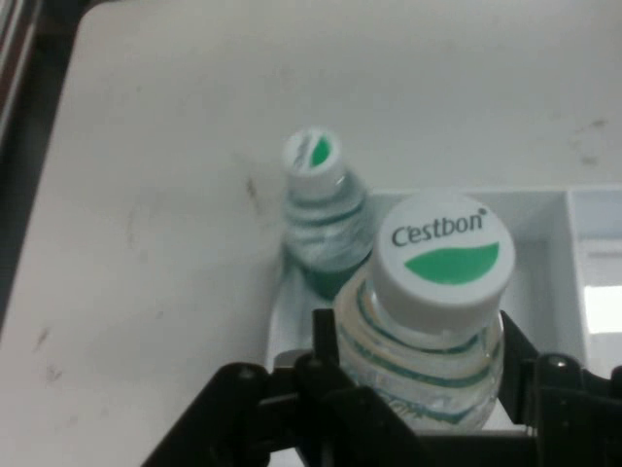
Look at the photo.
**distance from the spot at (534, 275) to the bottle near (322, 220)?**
The 3D distance between the spot at (534, 275) and the bottle near (322, 220) comes to 21.5 centimeters.

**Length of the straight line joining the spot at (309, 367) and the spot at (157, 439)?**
Going straight from the spot at (309, 367) to the spot at (157, 439) covers 36.4 centimeters.

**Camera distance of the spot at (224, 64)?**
The photo places the spot at (224, 64) at a depth of 61.1 centimeters.

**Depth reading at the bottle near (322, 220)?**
From the look of it, the bottle near (322, 220) is 32.4 centimeters from the camera.

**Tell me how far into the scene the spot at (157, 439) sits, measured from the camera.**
The z-distance from the camera to the spot at (157, 439) is 45.2 centimeters.

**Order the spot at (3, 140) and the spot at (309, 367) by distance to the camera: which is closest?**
Measured from the camera, the closer of the spot at (3, 140) and the spot at (309, 367) is the spot at (309, 367).

